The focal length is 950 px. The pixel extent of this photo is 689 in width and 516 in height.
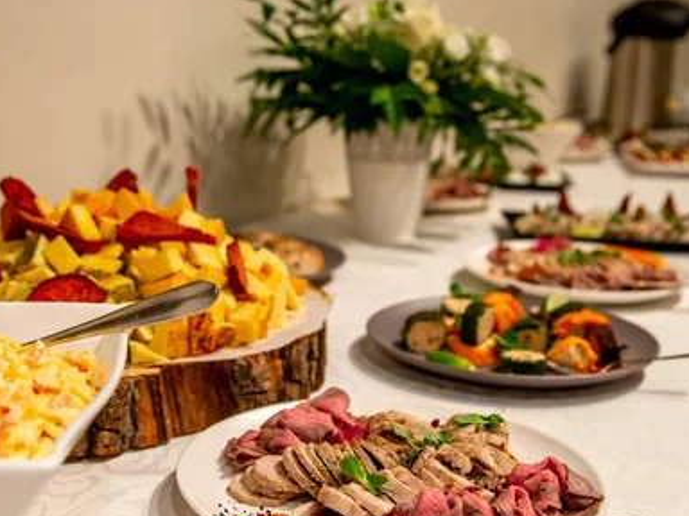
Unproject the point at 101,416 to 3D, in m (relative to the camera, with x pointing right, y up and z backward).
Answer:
(-0.21, -0.14, -0.81)

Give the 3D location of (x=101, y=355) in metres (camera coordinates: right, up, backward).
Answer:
(-0.17, -0.07, -0.66)

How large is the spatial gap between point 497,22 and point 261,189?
1.44m

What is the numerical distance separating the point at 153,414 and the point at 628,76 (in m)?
3.21

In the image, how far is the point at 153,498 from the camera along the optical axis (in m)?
0.76

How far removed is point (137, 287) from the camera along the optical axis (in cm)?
94

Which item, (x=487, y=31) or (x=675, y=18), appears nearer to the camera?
(x=487, y=31)

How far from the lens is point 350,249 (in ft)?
5.37

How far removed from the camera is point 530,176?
2.36 meters

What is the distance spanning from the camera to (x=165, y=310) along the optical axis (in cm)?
75

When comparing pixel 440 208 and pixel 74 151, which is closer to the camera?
pixel 74 151

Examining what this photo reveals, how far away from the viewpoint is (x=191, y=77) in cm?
160

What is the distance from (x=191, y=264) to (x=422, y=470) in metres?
0.36

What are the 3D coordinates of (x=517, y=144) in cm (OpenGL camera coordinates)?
(29, 19, -161)

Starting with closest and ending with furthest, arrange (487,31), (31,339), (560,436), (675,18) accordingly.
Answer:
1. (31,339)
2. (560,436)
3. (487,31)
4. (675,18)

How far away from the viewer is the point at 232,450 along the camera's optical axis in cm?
77

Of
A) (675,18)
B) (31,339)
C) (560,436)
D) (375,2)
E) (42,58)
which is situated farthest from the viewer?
(675,18)

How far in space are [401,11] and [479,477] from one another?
1000 millimetres

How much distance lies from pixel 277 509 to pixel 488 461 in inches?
6.4

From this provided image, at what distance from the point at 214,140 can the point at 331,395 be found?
0.93 m

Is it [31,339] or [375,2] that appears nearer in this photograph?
[31,339]

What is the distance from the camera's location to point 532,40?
3.35 meters

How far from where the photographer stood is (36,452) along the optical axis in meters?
0.51
